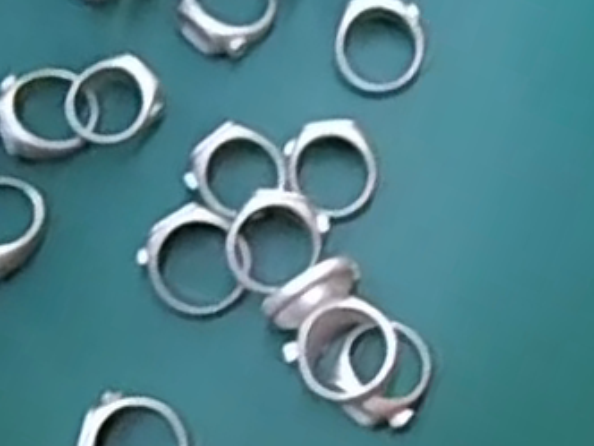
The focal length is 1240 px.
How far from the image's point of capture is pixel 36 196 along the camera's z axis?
0.308m

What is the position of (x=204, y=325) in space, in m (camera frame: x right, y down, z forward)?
(-0.022, 0.024, 0.299)

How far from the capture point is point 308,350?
292 millimetres

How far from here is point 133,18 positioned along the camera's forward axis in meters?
0.324

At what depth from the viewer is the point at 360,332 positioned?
0.295m

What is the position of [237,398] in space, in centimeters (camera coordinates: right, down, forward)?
(-1.4, 4.1, 29.5)

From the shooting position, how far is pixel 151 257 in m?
0.299

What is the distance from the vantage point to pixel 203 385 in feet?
0.969

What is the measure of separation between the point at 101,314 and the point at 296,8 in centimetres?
9.3

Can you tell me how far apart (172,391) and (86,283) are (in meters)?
0.034

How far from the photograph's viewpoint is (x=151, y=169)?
0.312m

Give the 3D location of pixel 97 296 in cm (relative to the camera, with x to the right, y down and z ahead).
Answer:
(-4.8, 1.8, 30.3)

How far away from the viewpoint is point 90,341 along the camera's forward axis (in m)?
0.301

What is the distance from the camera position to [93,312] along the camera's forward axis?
302mm

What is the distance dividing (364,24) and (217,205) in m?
0.061

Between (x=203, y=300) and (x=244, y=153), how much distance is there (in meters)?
0.038

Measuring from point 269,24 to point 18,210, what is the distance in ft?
0.259

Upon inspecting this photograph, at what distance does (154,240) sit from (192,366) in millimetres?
31
